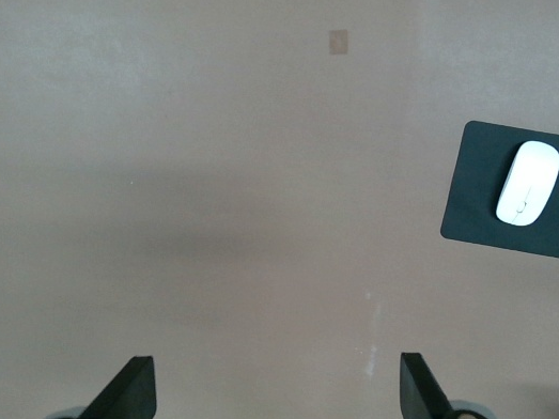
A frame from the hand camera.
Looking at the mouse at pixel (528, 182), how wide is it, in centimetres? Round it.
Maybe 6 centimetres.
